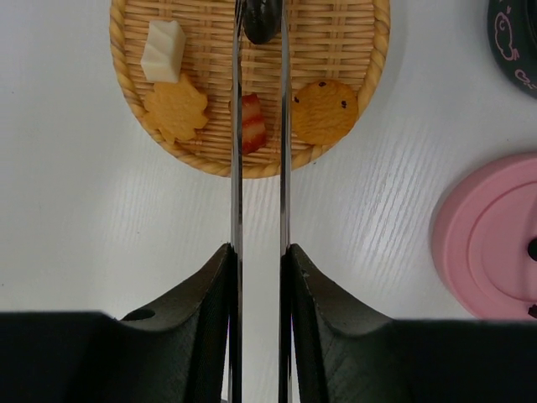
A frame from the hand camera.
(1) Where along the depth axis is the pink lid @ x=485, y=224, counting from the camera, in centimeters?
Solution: About 21.0 centimeters.
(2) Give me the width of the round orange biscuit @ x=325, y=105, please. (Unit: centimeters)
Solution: About 4.0 centimeters.
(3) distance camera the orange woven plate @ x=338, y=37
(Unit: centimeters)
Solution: About 20.4 centimeters.
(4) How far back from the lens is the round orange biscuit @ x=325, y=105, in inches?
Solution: About 7.9 inches.
